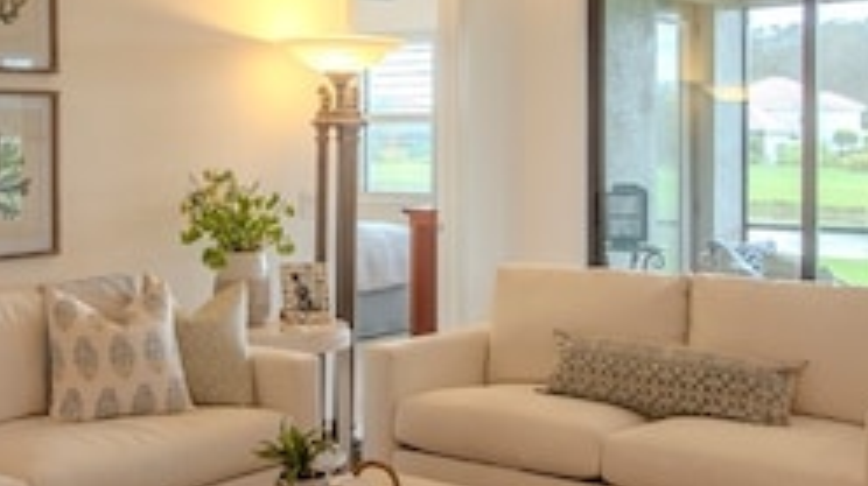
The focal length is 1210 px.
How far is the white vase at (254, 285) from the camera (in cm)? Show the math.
Opposite edges: (252, 251), (252, 327)
Actual size: about 29.7 cm
Size in the image = 327 - 251 = 76 px
Distance from the camera = focal length * actual size / size in the image = 1210 * 29.7 / 76 = 472.9 cm
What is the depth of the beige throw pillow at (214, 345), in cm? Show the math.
Opposite edges: (225, 286), (235, 406)
Actual size: about 40.2 cm
Size in the image = sqrt((235 - 225)^2 + (406 - 286)^2) = 120 px
Distance from the camera = focal length * actual size / size in the image = 1210 * 40.2 / 120 = 405.4 cm
